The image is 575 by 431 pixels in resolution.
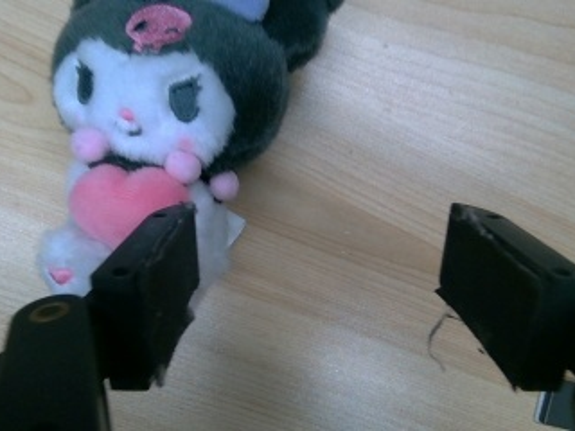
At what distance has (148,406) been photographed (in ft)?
0.507

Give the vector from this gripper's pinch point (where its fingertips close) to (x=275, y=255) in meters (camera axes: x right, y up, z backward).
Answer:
(-0.014, -0.010, -0.046)

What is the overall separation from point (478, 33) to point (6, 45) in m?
0.189

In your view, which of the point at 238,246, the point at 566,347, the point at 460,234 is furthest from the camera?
the point at 238,246

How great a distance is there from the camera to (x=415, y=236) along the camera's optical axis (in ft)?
0.534

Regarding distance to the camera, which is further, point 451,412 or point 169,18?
point 451,412

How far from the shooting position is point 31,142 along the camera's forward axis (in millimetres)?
150

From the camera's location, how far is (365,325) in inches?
6.35

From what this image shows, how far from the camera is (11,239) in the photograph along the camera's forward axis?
150 mm

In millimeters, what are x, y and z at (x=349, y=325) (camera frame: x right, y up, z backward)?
(26, -46, -161)

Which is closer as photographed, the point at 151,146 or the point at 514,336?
the point at 514,336

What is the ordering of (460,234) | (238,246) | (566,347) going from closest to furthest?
(566,347) < (460,234) < (238,246)

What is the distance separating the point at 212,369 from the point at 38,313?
0.104 meters

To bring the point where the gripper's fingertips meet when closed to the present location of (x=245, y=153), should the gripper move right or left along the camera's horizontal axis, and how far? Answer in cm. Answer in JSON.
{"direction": "left", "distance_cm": 2.2}

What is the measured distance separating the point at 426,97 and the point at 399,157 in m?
0.027

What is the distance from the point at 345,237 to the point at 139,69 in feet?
0.321

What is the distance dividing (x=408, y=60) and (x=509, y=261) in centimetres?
11.4

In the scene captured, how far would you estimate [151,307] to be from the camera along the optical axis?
6.9cm

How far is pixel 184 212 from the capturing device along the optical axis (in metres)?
0.089

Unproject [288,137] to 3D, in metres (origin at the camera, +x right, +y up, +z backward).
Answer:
(0.000, 0.032, -0.158)

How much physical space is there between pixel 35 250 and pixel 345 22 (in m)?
0.153

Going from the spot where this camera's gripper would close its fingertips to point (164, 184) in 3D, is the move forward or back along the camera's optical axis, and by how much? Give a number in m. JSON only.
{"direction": "back", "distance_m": 0.022}

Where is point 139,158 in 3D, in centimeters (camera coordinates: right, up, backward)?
(-3.7, 1.4, -9.7)

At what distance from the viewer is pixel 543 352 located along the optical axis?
0.069 meters

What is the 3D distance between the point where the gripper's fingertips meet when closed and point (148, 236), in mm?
50

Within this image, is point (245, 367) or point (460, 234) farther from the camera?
point (245, 367)

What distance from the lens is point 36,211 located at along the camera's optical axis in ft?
0.495
